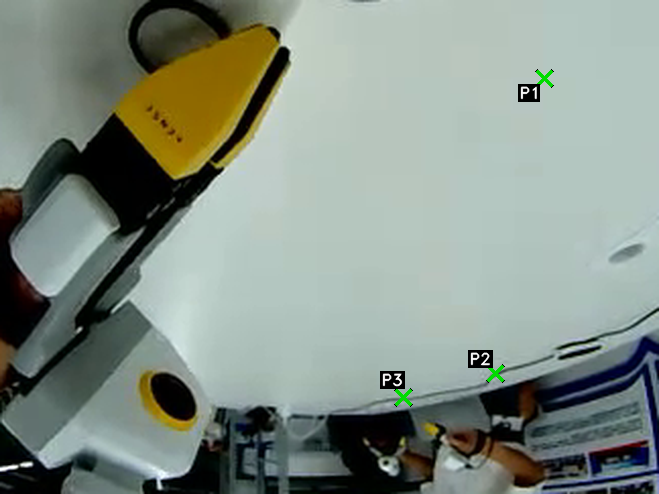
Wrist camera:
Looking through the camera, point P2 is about 932 mm away.
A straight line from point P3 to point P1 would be 1181 mm long.
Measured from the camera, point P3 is 1219 mm away.
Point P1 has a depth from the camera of 170 mm.
